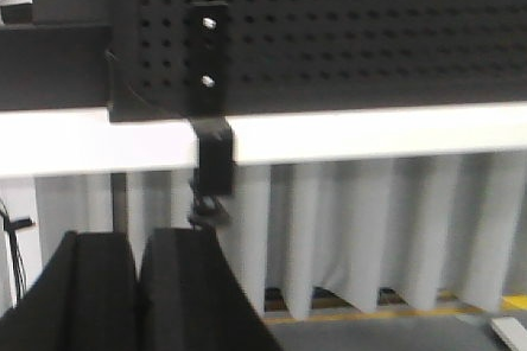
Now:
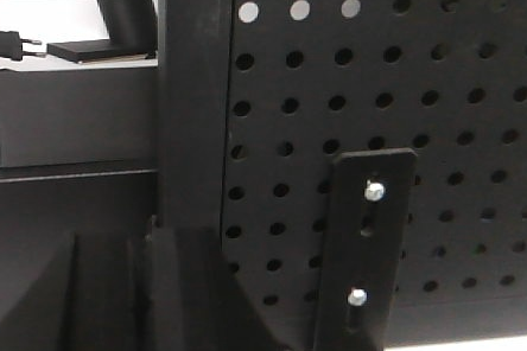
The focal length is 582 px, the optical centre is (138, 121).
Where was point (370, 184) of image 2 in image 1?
[208, 20]
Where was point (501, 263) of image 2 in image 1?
[280, 67]
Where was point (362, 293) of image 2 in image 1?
[211, 80]
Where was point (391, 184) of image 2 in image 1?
[218, 20]
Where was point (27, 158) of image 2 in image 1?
[47, 18]
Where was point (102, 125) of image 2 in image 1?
[85, 3]
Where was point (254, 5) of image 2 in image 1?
out of view
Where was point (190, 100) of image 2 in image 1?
out of view
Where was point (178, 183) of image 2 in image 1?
[117, 17]
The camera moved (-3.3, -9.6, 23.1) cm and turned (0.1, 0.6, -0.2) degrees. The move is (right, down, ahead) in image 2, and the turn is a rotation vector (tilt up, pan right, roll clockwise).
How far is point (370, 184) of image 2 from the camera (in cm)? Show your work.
Match in image 1: (208, 20)
Lens distortion: small
Corrected for the turn = (208, 20) rotated by (-0.1, -0.6, 0.2) degrees = (202, 21)
Shift in x = 202 - 370 = -168 px
Pixels from centre = 202 - 138 = 64 px
Depth = (focal length × move right - pixels from centre × move ahead) / shift = (582 × (-3.3) - 64 × 23.1) / (-168) = (-1920.6 - 1478.4) / (-168) = -3399 / (-168) = 20.2 cm
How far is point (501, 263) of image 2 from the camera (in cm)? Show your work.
Match in image 1: (280, 67)
Lens distortion: small
Corrected for the turn = (280, 67) rotated by (-0.1, -0.6, 0.2) degrees = (274, 69)
Shift in x = 274 - 501 = -227 px
Pixels from centre = 274 - 138 = 136 px
Depth = (focal length × move right - pixels from centre × move ahead) / shift = (582 × (-3.3) - 136 × 23.1) / (-227) = (-1920.6 - 3141.6) / (-227) = -5062.2 / (-227) = 22.3 cm
